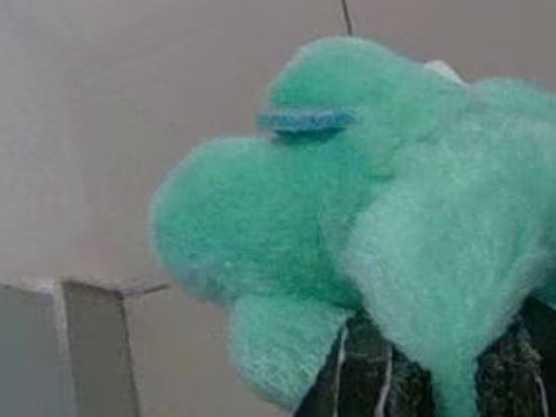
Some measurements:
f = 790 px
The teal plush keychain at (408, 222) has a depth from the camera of 0.090 m.
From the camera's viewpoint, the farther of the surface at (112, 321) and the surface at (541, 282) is the surface at (112, 321).
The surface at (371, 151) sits 0.107 m from the camera.
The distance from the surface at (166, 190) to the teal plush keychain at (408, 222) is 0.050 m.
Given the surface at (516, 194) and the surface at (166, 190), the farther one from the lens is the surface at (166, 190).
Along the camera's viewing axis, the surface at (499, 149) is 0.097 m out.
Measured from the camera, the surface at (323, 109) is 0.119 m away.
